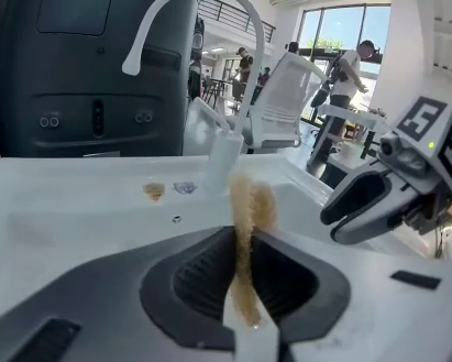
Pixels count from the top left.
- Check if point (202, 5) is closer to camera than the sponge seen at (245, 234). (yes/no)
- No.
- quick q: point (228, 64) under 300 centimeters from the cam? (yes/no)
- No.
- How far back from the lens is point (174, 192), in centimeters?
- 30.6 centimeters.
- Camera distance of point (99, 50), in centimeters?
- 24.4 centimeters.
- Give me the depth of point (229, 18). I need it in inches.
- 160.7 inches.
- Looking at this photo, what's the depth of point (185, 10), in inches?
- 11.8 inches.
